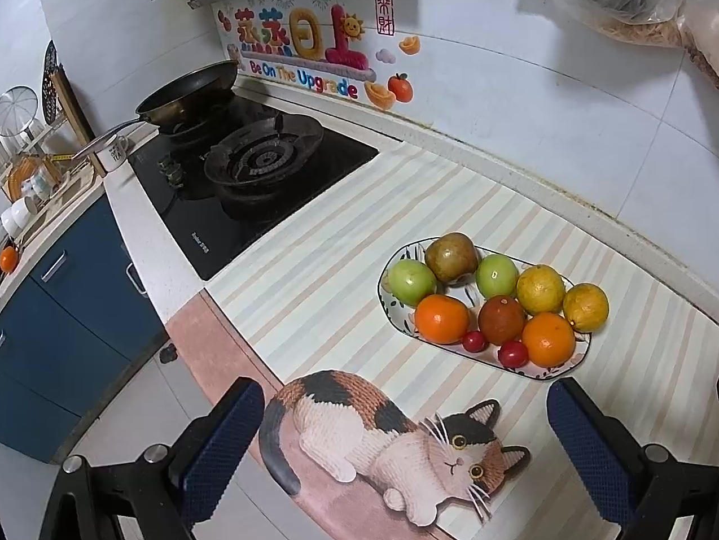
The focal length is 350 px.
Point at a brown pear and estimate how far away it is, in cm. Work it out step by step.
Pixel: (450, 255)
Endpoints: (429, 266), (473, 247)
Size in the image = √((473 − 429)² + (266 − 247)²) = 48 px
True size ≈ 6.0 cm
Distance = focal length × true size ÷ size in the image = 350 × 6.0 ÷ 48 = 43.8 cm
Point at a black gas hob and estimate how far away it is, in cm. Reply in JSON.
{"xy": [211, 219], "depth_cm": 56.2}
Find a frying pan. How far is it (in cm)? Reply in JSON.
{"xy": [174, 104], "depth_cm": 62.8}
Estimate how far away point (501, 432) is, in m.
0.35
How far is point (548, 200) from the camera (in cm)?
53.3
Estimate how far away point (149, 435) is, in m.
1.02
